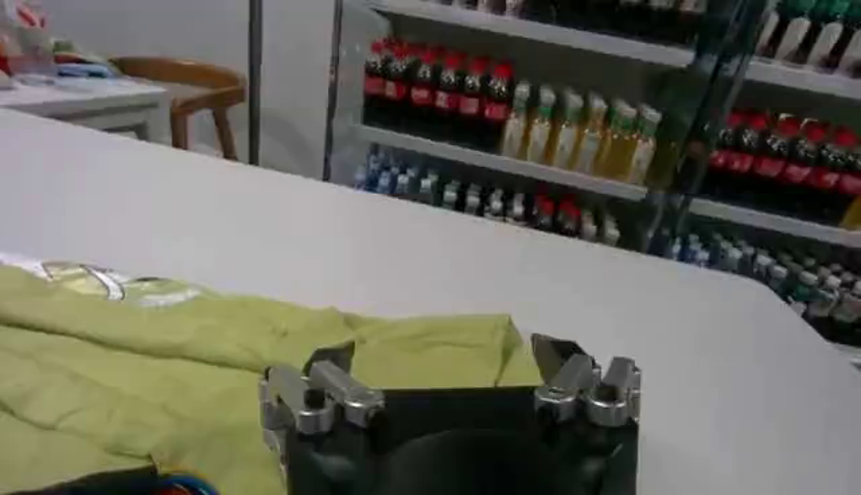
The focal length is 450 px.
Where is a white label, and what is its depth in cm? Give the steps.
Pixel: (643, 152)
Opposite edges: (633, 183), (647, 141)
Span in the image = √((647 - 633)² + (183 - 141)²) = 44 px
Real span ≈ 11.9 cm
Depth = focal length · real span / span in the image = 450 · 11.9 / 44 = 121.7 cm
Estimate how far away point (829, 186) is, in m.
1.185
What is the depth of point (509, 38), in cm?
147.9
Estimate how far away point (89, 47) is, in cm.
205.7
